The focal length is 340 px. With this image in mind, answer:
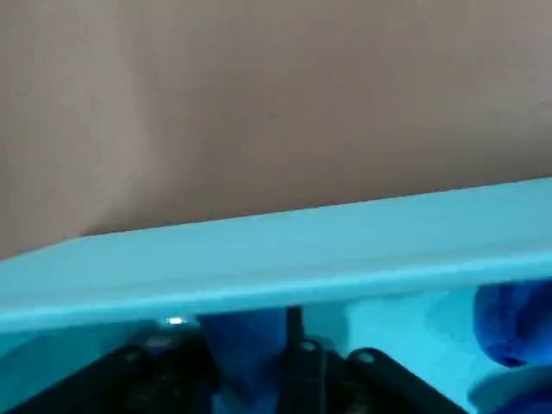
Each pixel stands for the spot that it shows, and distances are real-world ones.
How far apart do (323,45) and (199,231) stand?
0.09 meters

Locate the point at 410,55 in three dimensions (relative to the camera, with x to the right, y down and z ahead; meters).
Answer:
(0.055, -0.064, 0.137)

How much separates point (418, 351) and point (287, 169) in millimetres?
105

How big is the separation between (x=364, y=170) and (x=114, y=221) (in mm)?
117

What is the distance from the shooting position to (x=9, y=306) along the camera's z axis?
0.228 ft

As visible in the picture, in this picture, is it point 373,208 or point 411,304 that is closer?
point 373,208

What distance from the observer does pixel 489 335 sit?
0.460ft

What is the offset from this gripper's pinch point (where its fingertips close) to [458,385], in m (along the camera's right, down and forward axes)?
(0.095, 0.032, 0.003)

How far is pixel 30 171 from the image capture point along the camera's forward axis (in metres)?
0.15

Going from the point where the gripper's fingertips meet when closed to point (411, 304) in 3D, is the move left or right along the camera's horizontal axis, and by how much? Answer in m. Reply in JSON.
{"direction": "right", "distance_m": 0.067}

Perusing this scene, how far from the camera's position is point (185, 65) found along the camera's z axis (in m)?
0.14

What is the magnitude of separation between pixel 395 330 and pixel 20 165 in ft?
0.62

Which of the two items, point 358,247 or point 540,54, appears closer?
point 358,247

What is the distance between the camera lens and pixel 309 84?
0.14 m

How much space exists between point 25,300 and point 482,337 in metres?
0.16

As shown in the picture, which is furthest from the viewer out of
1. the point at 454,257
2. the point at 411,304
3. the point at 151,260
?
the point at 411,304

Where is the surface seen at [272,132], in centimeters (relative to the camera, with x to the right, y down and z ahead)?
(-0.2, -3.4, 14.6)

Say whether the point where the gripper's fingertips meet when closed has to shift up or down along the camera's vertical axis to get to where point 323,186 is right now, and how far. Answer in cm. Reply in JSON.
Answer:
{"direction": "up", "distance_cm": 6.2}

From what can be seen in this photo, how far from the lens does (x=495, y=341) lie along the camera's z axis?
0.14 m

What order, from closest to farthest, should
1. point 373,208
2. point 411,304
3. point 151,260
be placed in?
point 151,260
point 373,208
point 411,304

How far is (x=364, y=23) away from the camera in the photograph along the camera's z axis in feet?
0.44

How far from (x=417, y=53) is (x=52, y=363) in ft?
0.64

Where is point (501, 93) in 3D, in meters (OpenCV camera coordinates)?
(0.093, -0.049, 0.138)

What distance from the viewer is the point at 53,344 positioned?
0.435 feet

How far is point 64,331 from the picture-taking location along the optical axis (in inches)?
5.22

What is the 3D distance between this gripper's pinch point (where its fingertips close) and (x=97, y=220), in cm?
9.0

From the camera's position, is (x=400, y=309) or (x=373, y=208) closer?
(x=373, y=208)
